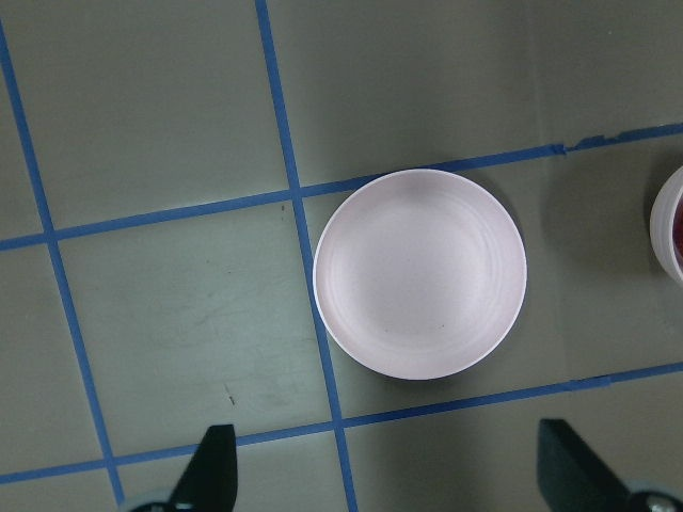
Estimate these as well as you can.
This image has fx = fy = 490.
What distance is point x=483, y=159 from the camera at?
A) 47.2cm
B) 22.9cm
A
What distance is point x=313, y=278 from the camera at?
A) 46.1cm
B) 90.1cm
A
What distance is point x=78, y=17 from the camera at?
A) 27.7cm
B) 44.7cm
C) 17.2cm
B
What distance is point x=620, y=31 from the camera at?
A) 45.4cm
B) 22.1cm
A
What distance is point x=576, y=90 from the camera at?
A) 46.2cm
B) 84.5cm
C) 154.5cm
A
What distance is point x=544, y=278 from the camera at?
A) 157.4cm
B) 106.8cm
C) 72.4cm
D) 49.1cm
D
